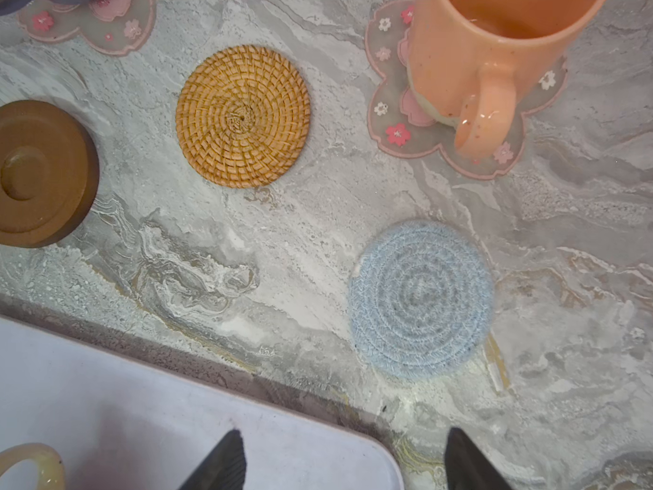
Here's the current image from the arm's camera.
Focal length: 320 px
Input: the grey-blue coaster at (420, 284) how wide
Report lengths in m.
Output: 0.103 metres
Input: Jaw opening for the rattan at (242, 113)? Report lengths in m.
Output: 0.107 metres
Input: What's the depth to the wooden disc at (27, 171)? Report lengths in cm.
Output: 25.6 centimetres
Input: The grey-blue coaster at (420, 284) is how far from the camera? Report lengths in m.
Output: 0.236 metres
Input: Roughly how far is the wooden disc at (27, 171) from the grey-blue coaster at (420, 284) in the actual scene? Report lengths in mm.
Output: 322 millimetres
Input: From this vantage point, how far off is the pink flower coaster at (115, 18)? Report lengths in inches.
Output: 10.5 inches
